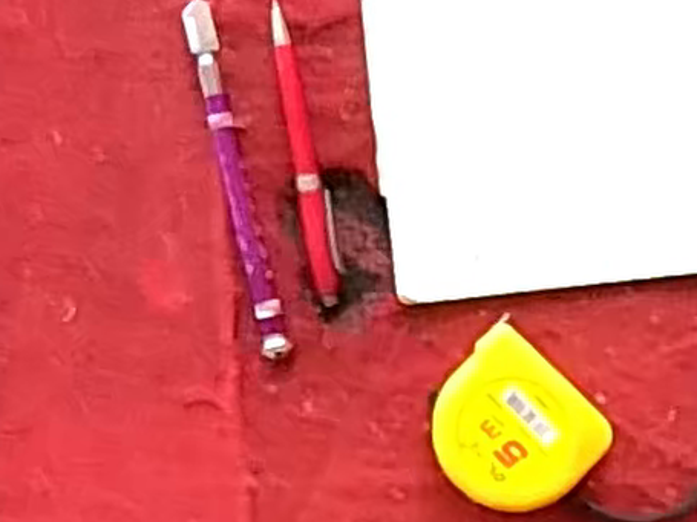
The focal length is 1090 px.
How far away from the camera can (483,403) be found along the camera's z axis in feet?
1.538

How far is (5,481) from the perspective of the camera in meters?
0.512

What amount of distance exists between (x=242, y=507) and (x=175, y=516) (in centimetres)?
3.2

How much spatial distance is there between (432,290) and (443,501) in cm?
9.5

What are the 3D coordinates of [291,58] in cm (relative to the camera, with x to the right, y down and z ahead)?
(-2.6, -9.4, 50.3)

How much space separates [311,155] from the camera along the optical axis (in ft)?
1.656

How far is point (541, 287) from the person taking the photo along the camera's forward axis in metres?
0.491

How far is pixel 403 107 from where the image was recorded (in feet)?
1.639

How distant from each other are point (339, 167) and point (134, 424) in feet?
0.506

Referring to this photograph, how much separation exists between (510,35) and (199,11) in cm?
14.3

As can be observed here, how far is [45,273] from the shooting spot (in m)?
0.518

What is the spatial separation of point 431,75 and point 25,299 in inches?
8.62

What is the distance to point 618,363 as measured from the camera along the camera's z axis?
1.602 feet

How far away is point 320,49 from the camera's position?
0.506 metres

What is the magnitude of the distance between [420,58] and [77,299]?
0.646 feet

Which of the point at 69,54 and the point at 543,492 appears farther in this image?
the point at 69,54

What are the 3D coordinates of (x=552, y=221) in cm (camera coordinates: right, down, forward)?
(9.1, -1.8, 48.9)

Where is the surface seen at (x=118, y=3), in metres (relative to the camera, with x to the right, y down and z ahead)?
(-0.110, -0.123, 0.516)

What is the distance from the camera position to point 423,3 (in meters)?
0.500

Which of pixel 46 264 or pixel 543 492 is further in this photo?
pixel 46 264
